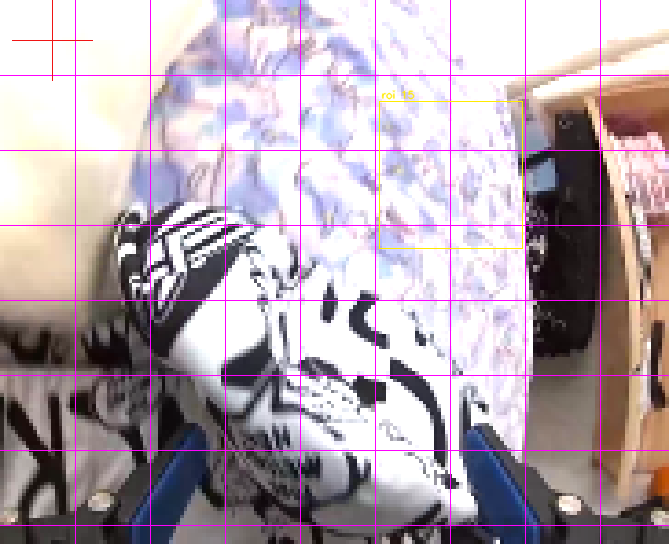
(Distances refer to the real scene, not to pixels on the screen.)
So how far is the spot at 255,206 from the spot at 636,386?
Just about 1012 mm.
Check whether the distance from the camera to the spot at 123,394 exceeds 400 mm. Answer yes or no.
no
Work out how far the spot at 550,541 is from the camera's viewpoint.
Roughly 52 mm.
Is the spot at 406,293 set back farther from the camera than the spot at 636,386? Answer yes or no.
no
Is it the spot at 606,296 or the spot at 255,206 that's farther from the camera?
The spot at 606,296, I'd say.
